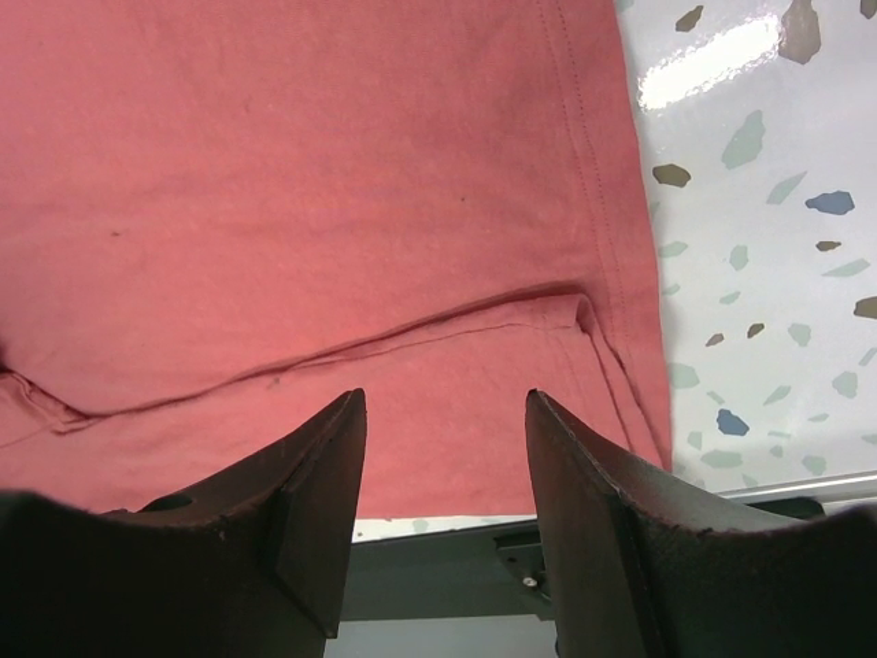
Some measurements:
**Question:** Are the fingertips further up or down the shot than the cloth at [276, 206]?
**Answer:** down

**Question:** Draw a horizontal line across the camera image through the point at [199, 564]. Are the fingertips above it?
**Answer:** yes

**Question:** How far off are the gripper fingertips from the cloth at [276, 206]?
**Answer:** 14.5 centimeters

